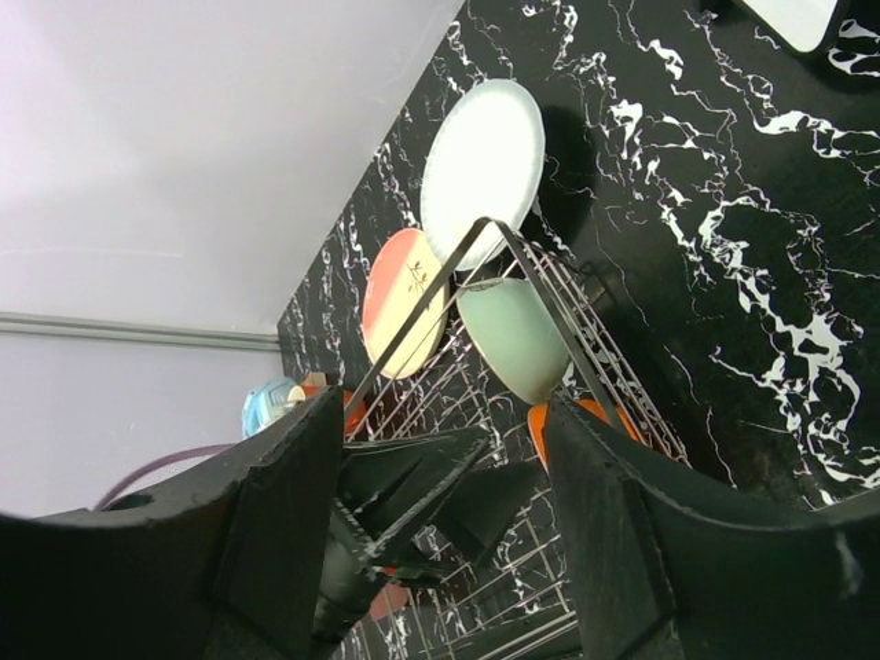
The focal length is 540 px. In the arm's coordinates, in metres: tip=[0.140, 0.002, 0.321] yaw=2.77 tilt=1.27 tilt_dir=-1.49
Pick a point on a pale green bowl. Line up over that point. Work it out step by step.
Pale green bowl: at (516, 330)
Spot straight below the gripper: (861, 412)
Error right in the picture ≈ -0.176 m
Error up in the picture ≈ 0.066 m
Picture right, in the arm's axes = (cos(yaw), sin(yaw)) = (cos(2.77), sin(2.77)) = (-0.932, 0.363)
Picture up, in the arm's axes = (-sin(yaw), cos(yaw)) = (-0.363, -0.932)
Move = error right × picture right + error up × picture up = -0.176 × (-0.932, 0.363) + 0.066 × (-0.363, -0.932) = (0.140, -0.125) m
Goal = tip + move = (0.140, 0.002) + (0.140, -0.125) = (0.280, -0.123) m
Distance to move = √(0.140² + (-0.125)²) = 0.188 m
Lined up before moving (within 0.02 m)? 0.188 ≥ 0.02, so no
